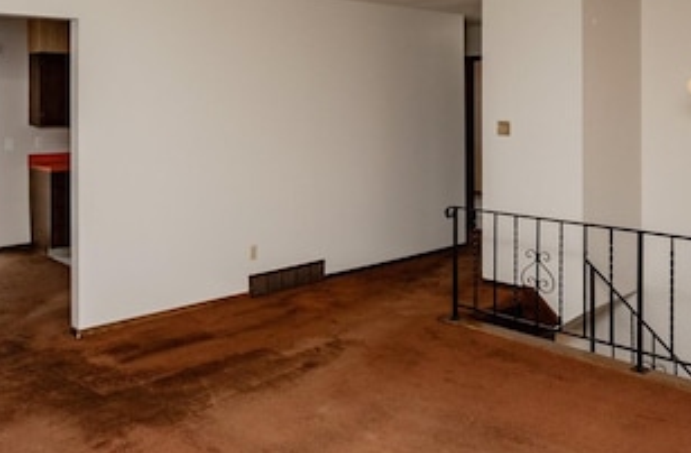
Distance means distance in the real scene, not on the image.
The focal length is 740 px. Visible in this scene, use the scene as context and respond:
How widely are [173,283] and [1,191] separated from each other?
336cm

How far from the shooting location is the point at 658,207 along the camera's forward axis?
6642 mm

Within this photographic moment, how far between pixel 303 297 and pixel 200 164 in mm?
1425

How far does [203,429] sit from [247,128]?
296 cm

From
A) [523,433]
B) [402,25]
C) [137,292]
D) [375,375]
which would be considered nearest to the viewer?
[523,433]

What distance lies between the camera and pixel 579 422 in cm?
393

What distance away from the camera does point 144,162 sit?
5.34 metres

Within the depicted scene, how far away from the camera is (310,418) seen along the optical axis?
3.88 m

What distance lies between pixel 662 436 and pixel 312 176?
3671 mm

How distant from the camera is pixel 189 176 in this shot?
5.66 metres

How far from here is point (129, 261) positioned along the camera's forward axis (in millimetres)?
5332

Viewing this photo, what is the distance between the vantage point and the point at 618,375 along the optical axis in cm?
460

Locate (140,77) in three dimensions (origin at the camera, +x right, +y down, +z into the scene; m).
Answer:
(-1.50, -1.09, 5.22)

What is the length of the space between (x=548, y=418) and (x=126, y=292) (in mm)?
2991

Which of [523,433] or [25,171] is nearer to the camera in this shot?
[523,433]

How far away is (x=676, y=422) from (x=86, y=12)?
4.29 metres

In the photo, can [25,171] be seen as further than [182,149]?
Yes

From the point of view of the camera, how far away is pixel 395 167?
746 cm

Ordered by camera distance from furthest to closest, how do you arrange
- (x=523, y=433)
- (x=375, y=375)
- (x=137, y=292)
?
(x=137, y=292)
(x=375, y=375)
(x=523, y=433)

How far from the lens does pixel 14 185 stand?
7911 mm

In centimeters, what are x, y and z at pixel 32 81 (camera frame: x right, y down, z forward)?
(-337, -156, 758)

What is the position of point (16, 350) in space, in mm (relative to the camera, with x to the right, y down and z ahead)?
(-2161, 811, 4767)

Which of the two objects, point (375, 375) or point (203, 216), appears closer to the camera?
point (375, 375)
